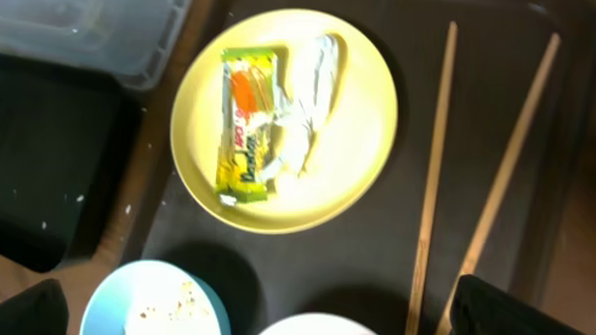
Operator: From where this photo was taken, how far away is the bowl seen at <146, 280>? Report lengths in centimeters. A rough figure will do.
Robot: About 31cm
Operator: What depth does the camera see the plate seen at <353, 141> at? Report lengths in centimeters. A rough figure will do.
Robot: About 30cm
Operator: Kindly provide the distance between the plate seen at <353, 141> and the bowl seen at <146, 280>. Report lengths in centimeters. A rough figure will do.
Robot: About 20cm
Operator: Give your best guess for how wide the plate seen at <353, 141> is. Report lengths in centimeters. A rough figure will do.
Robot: About 18cm
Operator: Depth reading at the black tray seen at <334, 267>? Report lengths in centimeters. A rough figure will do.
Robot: About 29cm
